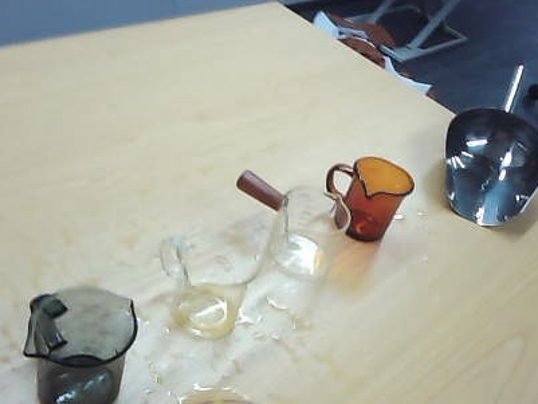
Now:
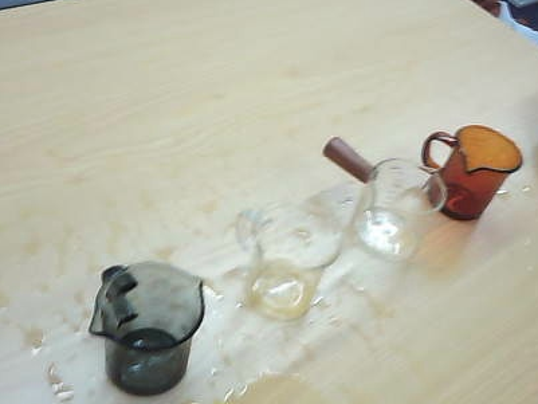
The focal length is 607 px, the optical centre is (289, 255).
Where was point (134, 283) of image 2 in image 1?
[64, 309]
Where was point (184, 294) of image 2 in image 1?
[113, 319]
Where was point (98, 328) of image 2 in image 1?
[32, 350]
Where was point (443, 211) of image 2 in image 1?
[349, 233]
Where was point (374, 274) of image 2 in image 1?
[292, 293]
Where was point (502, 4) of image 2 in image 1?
[386, 59]
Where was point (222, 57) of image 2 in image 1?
[132, 102]
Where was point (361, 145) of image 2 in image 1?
[271, 178]
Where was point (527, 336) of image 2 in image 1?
[432, 338]
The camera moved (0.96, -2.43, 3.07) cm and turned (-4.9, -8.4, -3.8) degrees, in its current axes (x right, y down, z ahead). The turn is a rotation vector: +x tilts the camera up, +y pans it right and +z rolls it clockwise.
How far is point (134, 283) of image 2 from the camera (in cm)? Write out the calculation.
Match in image 1: (64, 309)
Lens distortion: small
Corrected for the turn = (64, 309) rotated by (4.9, 8.4, 3.8) degrees = (160, 244)
Shift in y = 244 − 283 = -39 px
Pixels from centre = 244 − 255 = -11 px
Depth = (focal length × move down − pixels from centre × move ahead) ÷ shift = (607 × (-2.43) − (-11) × 3.07) ÷ (-39) = (-1475.01 − (-33.77)) ÷ (-39) = -1441.24 ÷ (-39) = 37.0 cm
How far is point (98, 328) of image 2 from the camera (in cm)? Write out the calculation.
Match in image 1: (32, 350)
Lens distortion: small
Corrected for the turn = (32, 350) rotated by (4.9, 8.4, 3.8) degrees = (129, 281)
Shift in y = 281 − 328 = -47 px
Pixels from centre = 281 − 255 = 26 px
Depth = (focal length × move down − pixels from centre × move ahead) ÷ shift = (607 × (-2.43) − 26 × 3.07) ÷ (-47) = (-1475.01 − 79.82) ÷ (-47) = -1554.83 ÷ (-47) = 33.1 cm
